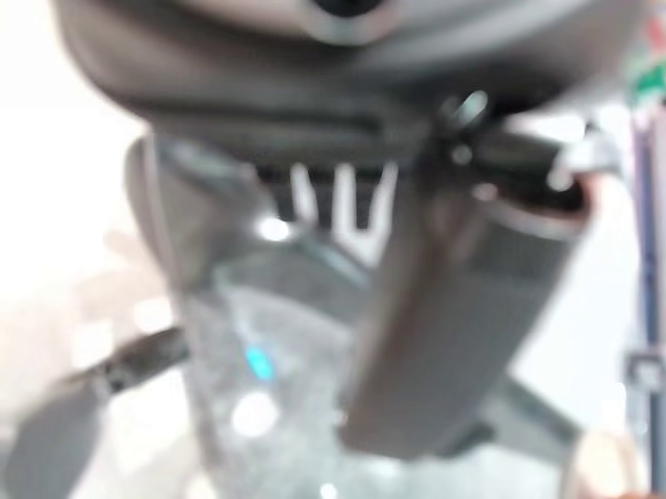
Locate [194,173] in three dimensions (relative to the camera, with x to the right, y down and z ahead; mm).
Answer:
(-100, -57, 204)

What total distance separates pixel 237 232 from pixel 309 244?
47 mm

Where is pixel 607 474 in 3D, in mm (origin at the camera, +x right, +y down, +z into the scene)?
(274, 225, 329)

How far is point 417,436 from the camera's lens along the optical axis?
0.314 ft

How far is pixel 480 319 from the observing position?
0.197 feet

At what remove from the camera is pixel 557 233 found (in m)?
0.05

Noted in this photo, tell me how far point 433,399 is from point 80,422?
0.24m

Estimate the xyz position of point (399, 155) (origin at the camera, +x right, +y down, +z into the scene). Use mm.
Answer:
(10, -22, 64)

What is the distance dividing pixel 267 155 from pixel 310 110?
0.074 ft

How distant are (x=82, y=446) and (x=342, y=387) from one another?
7.94 inches

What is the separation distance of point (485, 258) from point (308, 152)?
0.135 ft

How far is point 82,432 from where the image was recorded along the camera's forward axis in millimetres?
201

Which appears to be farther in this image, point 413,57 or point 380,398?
point 380,398

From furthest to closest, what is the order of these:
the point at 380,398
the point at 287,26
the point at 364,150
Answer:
the point at 380,398
the point at 364,150
the point at 287,26

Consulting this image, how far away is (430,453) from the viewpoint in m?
0.10

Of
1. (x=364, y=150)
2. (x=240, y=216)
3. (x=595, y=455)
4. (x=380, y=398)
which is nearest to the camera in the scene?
(x=364, y=150)

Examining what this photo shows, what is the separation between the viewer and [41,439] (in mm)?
162

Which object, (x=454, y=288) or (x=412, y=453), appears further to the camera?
(x=412, y=453)

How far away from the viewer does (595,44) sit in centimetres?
4.5

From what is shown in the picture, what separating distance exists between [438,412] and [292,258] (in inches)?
5.77

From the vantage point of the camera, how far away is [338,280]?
0.21 m

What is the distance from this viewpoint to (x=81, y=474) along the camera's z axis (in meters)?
0.19
